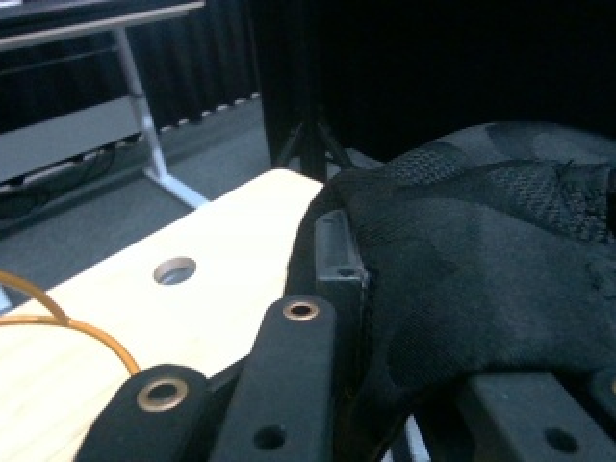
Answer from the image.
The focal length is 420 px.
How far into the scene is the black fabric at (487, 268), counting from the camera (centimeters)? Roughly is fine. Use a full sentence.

The black fabric at (487, 268) has a depth from the camera of 7 centimeters.

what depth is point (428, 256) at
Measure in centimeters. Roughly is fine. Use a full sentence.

The camera is separated from point (428, 256) by 8 centimeters.

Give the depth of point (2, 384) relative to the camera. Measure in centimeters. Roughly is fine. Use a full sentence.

In this image, the depth of point (2, 384) is roughly 38 centimeters.

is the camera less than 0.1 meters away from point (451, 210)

Yes

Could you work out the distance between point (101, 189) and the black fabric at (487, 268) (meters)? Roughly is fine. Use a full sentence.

A straight line from point (101, 189) to the black fabric at (487, 268) would be 2.05 meters long.

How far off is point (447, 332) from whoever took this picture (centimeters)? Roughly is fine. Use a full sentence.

Point (447, 332) lies at roughly 7 centimeters from the camera.

